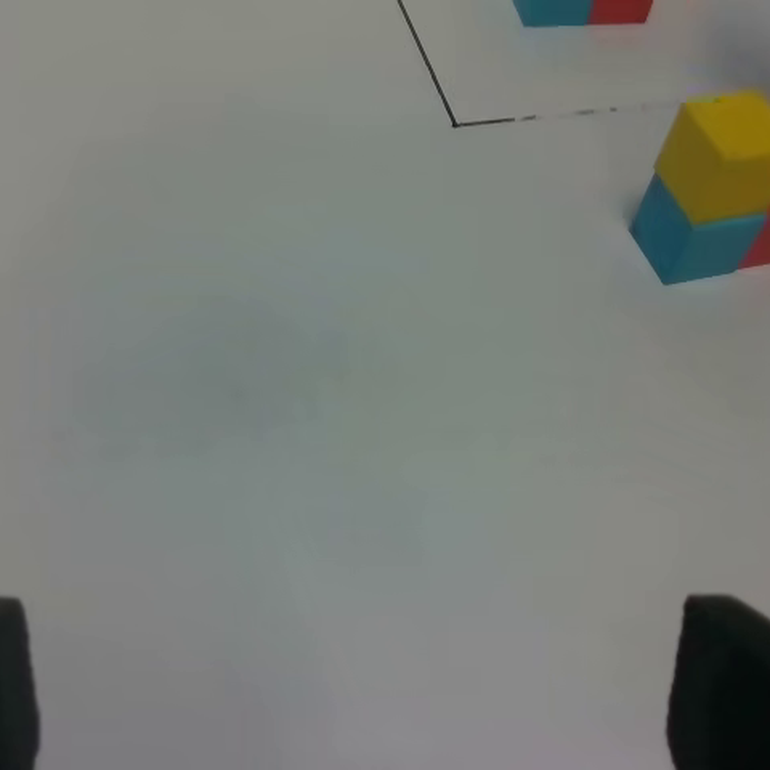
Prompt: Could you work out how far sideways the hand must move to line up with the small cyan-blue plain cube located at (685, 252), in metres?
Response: right: 0.161

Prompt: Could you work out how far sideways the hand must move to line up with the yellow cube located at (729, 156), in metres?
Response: right: 0.162

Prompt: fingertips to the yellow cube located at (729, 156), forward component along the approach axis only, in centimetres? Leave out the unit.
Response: 31.1

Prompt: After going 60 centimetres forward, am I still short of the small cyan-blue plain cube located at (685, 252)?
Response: No

